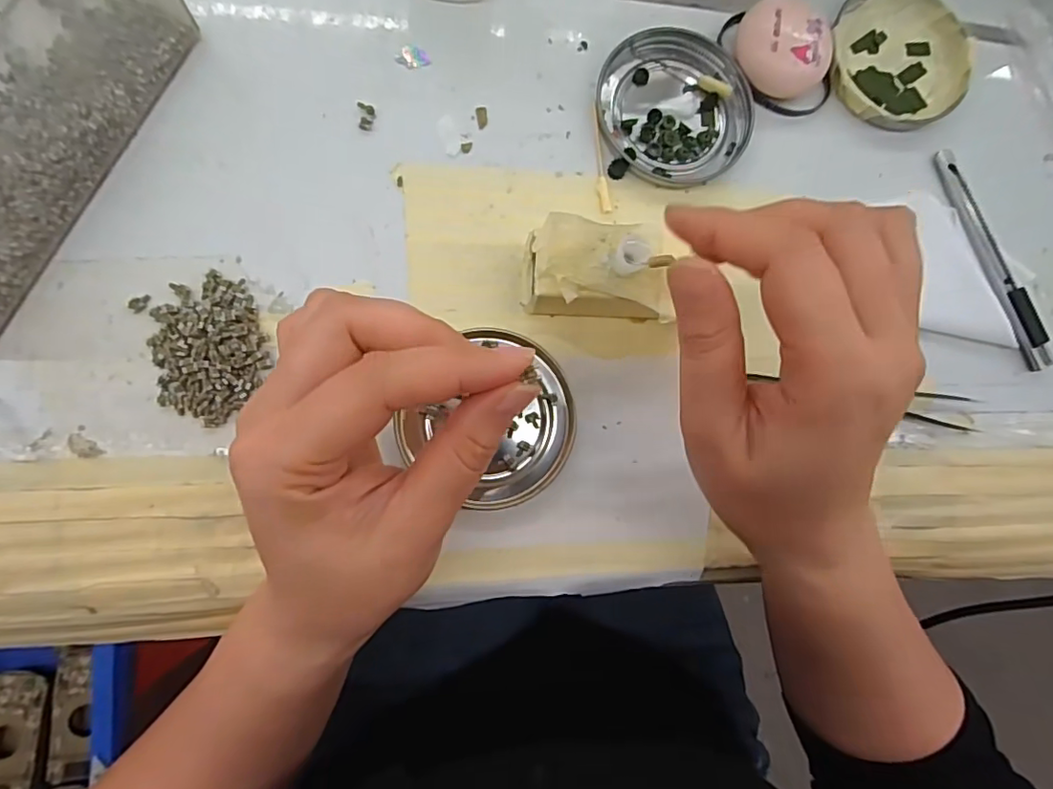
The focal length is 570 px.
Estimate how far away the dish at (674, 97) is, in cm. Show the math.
Edges: (676, 27), (676, 188)
Actual size ~ 8.1 cm
Apparent size = 188 - 27 = 161 px
Depth = focal length * actual size / apparent size = 570 * 8.1 / 161 = 28.7 cm
